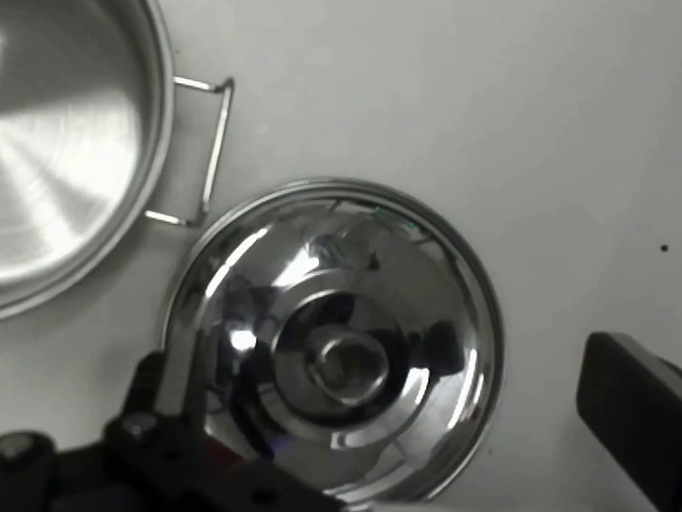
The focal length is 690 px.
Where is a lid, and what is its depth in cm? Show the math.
Location: (332, 329)
Edges: (191, 260), (492, 406)
Span in pixels = √((492 - 191)² + (406 - 260)²) = 335 px
Actual span ≈ 9.2 cm
Depth = focal length × actual span / span in pixels = 690 × 9.2 / 335 = 18.9 cm
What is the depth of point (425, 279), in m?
0.188
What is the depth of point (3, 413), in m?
0.183
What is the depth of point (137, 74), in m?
0.178
